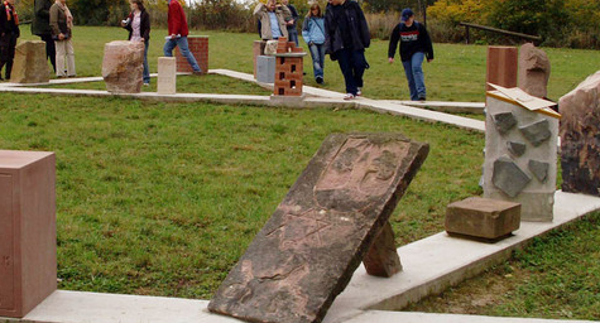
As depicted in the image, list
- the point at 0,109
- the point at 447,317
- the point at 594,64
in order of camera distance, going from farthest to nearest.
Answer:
the point at 594,64 → the point at 0,109 → the point at 447,317

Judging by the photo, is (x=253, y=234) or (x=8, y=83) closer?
(x=253, y=234)

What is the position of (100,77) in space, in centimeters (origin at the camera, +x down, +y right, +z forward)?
(-153, -363, 1714)

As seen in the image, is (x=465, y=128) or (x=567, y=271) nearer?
(x=567, y=271)

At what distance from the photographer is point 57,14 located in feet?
53.0

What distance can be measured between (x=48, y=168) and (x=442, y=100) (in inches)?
414

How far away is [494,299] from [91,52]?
767 inches

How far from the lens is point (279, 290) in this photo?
15.4 ft

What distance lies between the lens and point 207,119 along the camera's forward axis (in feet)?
39.3

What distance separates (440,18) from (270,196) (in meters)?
32.4

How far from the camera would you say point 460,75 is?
1976 cm

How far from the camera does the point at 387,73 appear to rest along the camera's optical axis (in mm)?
18951

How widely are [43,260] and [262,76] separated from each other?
1142 centimetres

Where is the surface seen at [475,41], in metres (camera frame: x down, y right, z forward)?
(-4.04, 5.87, 32.71)

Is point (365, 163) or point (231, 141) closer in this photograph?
point (365, 163)

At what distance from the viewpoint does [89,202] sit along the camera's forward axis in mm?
7422

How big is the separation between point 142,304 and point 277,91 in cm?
886

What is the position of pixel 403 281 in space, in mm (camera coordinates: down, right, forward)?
(679, 579, 5389)

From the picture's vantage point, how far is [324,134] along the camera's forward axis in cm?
1118

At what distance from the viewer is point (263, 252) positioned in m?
5.01

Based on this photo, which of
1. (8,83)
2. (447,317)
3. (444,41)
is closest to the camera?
(447,317)

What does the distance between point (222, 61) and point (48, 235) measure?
16.9 meters

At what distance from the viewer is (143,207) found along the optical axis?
288 inches
